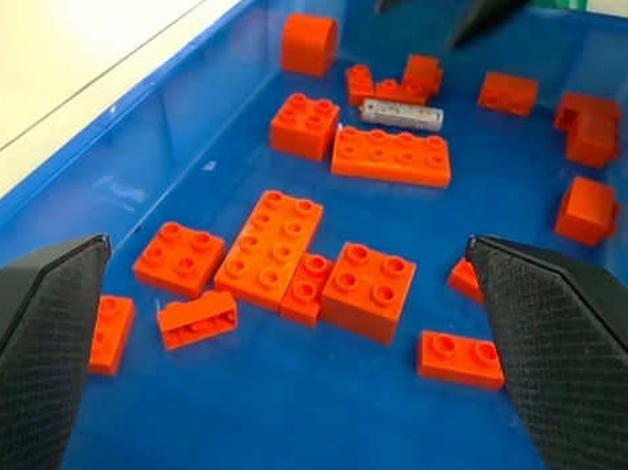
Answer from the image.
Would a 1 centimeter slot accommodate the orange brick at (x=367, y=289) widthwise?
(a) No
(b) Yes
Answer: (a) No
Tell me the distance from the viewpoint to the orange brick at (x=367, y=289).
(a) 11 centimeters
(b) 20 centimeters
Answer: (b) 20 centimeters
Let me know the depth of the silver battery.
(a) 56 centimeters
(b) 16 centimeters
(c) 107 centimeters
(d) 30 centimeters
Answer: (d) 30 centimeters
